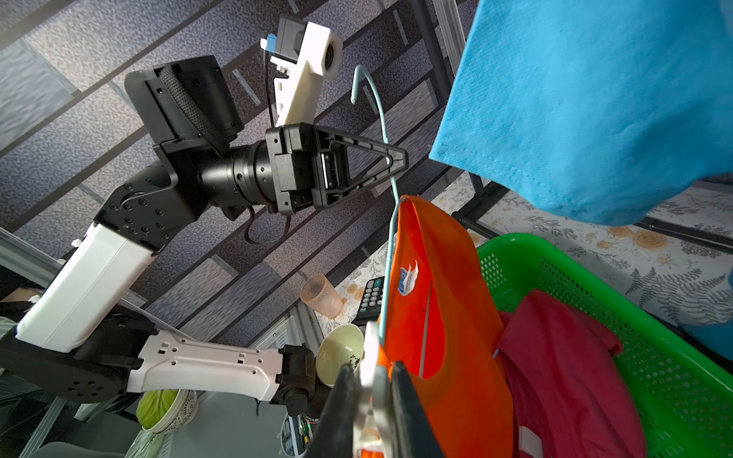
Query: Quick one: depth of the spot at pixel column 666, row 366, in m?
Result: That's 0.28 m.
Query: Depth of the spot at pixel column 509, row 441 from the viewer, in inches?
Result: Somewhere near 10 in.
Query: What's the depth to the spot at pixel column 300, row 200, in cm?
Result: I'd say 22 cm.
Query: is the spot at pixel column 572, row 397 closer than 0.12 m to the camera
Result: no
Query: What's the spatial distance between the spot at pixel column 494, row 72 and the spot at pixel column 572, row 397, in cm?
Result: ~35 cm
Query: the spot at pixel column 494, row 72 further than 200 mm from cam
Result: no
